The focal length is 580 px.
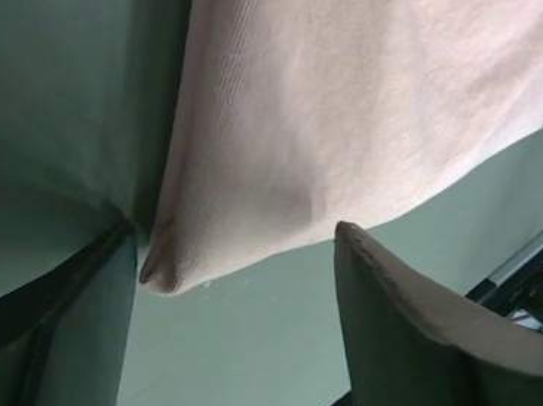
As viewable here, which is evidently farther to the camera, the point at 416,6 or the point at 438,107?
the point at 438,107

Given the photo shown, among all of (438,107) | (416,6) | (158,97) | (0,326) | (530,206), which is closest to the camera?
(0,326)

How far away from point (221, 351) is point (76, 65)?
0.154m

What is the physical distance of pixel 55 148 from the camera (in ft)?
0.379

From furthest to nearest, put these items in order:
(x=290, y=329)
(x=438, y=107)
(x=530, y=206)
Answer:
(x=530, y=206) → (x=290, y=329) → (x=438, y=107)

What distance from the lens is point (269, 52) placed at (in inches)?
4.74

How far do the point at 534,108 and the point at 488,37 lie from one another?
81 millimetres

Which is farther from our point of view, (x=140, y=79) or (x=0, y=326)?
(x=140, y=79)

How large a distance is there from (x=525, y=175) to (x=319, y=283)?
0.196m

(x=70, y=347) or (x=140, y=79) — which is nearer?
(x=70, y=347)

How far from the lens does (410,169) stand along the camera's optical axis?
0.626ft

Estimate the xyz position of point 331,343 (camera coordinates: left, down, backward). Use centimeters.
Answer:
(-3.2, 7.6, -32.4)

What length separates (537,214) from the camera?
0.484 meters

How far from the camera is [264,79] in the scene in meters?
0.124

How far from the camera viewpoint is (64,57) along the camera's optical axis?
10.4 cm

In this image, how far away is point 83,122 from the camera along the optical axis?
11.6cm

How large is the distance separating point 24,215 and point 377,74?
0.300 ft

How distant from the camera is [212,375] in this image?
0.241 meters

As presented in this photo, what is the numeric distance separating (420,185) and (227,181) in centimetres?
9.2

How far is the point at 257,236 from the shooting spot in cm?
15.6

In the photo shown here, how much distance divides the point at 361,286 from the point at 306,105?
0.046 meters

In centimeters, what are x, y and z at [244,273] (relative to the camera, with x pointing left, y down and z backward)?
(1.0, 2.4, -20.2)

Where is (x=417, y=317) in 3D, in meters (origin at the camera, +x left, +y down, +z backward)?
(-0.022, 0.017, -0.090)
